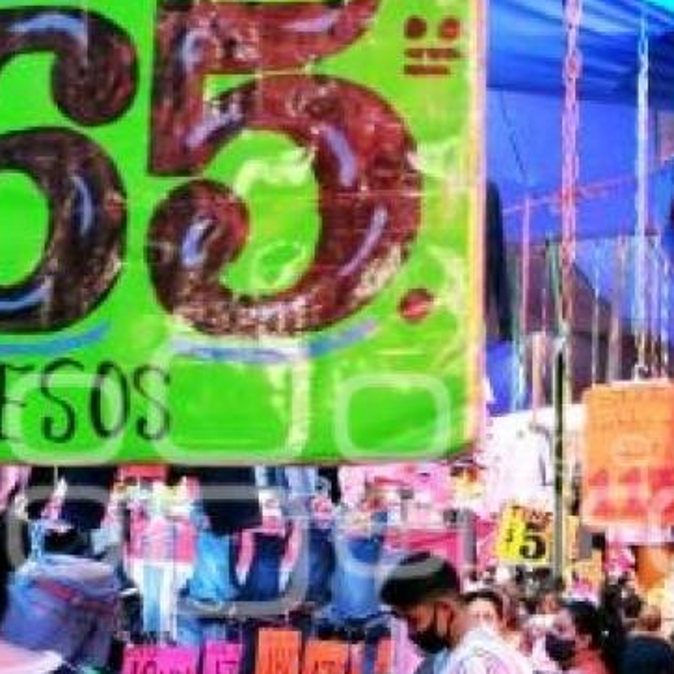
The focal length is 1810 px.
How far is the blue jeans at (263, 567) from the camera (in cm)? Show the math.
Endpoints: (267, 533), (260, 601)
Physical span ≈ 29.8 cm
Apparent span = sqrt((267 - 260)^2 + (601 - 533)^2) = 68 px
Distance = focal length * physical span / apparent span = 1810 * 29.8 / 68 = 793.2 cm
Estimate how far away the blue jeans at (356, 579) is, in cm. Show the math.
Endpoints: (358, 535), (354, 624)
Physical span ≈ 41.1 cm
Apparent span = sqrt((358 - 354)^2 + (624 - 535)^2) = 89 px
Distance = focal length * physical span / apparent span = 1810 * 41.1 / 89 = 835.9 cm
